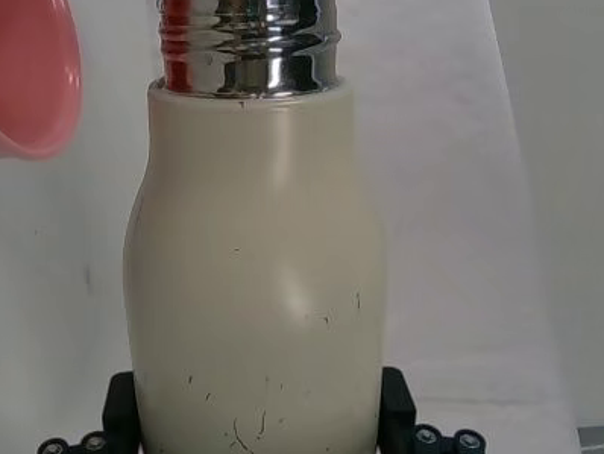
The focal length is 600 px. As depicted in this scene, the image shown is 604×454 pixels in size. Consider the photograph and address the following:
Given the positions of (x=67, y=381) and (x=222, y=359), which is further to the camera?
(x=67, y=381)

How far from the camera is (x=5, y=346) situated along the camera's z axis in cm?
24.7

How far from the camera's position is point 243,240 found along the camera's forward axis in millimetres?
125

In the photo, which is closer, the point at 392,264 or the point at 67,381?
the point at 67,381

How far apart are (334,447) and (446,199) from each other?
0.415m

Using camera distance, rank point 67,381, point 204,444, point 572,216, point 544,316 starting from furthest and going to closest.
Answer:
point 572,216 > point 544,316 > point 67,381 > point 204,444

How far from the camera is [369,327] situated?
145 millimetres

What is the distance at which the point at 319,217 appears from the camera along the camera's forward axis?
0.129 m

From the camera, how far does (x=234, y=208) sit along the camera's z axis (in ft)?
0.406

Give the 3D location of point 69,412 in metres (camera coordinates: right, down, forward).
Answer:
(-0.117, 0.093, 0.294)

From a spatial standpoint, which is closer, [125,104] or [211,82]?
[211,82]

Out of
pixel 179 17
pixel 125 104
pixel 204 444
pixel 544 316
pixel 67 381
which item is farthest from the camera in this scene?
pixel 544 316

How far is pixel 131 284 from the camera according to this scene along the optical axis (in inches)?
5.49

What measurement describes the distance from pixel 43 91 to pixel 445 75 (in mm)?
450

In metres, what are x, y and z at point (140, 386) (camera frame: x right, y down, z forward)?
(-0.041, 0.040, 0.148)

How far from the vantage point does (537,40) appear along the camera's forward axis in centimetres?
78.9

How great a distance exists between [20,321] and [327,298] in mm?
188

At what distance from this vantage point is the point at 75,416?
0.299 m

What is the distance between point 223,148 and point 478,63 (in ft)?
1.578

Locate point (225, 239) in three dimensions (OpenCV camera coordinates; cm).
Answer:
(-1.6, 0.2, 12.5)

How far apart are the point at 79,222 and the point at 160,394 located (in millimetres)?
218

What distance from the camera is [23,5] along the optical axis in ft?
0.516

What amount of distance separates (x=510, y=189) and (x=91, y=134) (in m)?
0.357
